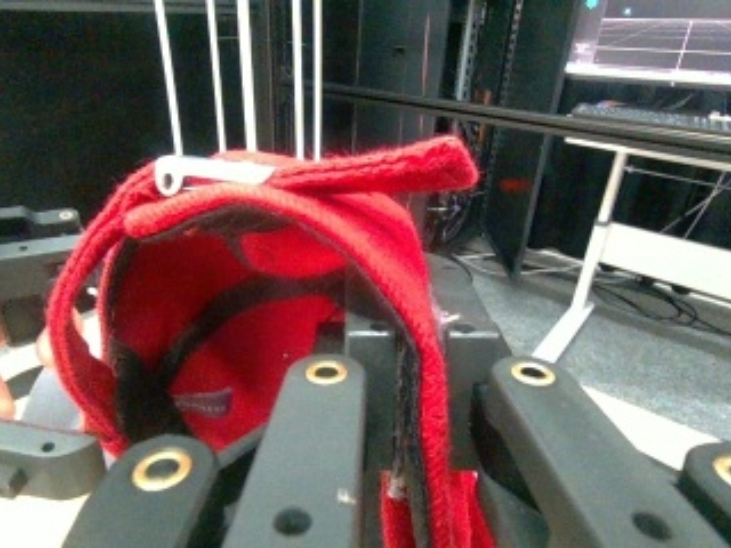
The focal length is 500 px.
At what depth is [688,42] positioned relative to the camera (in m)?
1.347

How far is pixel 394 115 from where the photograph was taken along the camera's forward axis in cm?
163.2

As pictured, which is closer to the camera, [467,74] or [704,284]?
[704,284]

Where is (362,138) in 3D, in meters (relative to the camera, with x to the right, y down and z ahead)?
(-0.012, -0.439, 1.604)

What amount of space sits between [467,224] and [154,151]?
4.497ft

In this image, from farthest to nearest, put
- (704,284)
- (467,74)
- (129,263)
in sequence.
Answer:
(467,74), (704,284), (129,263)

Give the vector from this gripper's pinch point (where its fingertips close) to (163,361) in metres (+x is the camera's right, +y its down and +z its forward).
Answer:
(-0.061, 0.018, 0.023)

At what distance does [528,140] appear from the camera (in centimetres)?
174.5

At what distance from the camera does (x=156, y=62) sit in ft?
4.237

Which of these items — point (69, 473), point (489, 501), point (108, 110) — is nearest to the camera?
point (489, 501)

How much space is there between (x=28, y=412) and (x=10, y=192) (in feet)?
3.110

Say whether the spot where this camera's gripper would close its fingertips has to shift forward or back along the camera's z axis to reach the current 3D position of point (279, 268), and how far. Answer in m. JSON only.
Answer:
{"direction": "forward", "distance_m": 0.033}

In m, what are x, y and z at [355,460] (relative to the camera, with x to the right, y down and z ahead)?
(-0.001, 0.020, 0.053)

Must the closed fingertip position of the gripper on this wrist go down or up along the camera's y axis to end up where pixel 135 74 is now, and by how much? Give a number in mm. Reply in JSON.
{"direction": "up", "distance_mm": 524}

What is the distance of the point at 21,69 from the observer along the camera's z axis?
3.466 ft

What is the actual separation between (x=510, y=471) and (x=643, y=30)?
167.5 cm

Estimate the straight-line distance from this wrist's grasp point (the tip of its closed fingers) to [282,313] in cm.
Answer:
5.2

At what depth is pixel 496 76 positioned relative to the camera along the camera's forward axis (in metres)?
2.028

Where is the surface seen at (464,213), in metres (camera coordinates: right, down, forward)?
(0.434, -0.266, 2.191)

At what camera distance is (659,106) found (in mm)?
1493

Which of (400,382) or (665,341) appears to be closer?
(400,382)

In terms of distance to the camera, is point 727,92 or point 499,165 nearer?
point 727,92

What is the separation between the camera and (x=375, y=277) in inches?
3.05

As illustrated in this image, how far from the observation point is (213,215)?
0.082 meters

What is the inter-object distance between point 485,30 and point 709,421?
158.0 cm

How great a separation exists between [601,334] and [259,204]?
6.270 ft

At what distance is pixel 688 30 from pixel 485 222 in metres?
1.103
